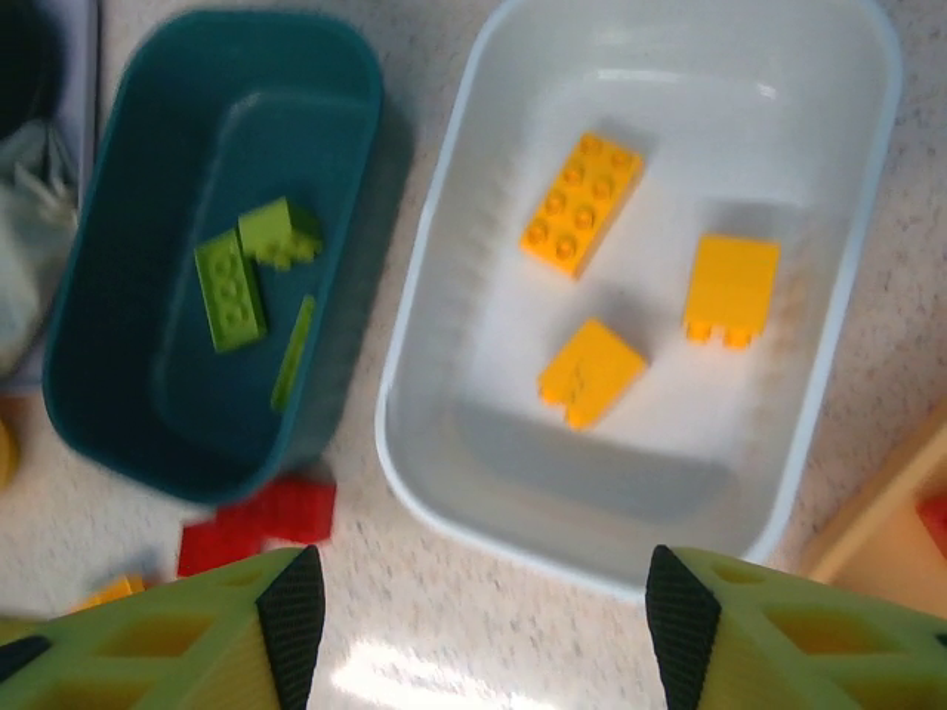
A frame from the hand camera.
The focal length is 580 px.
Distance from the fingertips to the teal tray near (133, 385): 33.6 cm.
Distance from the fingertips to the white tray near (799, 178): 24.9 cm.
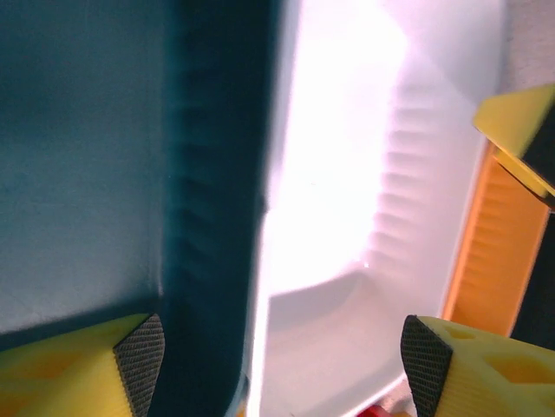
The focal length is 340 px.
Distance from the fingertips to the teal tray near (78, 156): 10.8 cm.
Distance from the fingertips to the white tray near (347, 174): 15.9 cm.
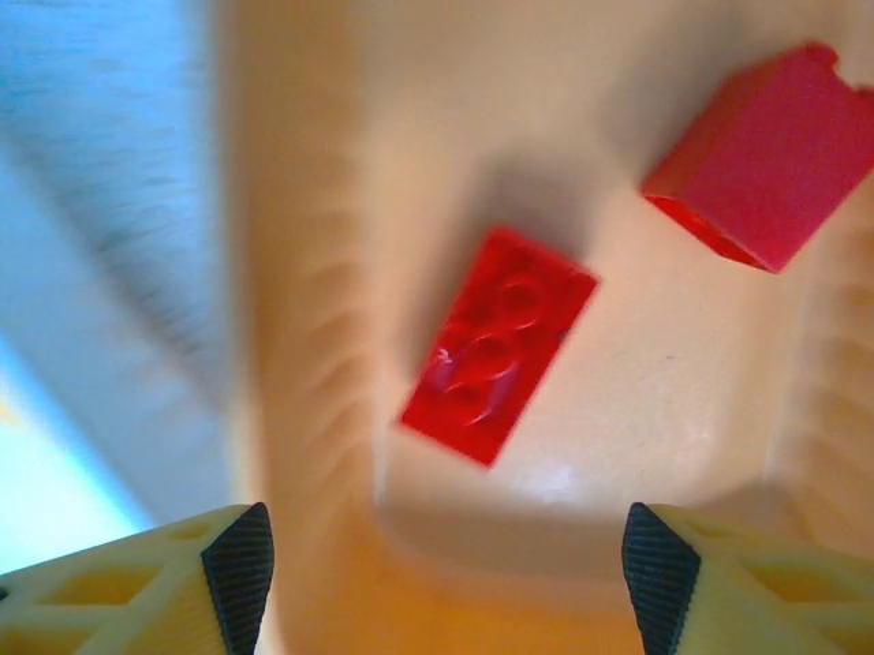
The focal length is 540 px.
Distance from the fingertips to the red brick near (499, 344): 6.4 cm.
Distance from the fingertips to the smooth orange tray near (313, 272): 7.8 cm.
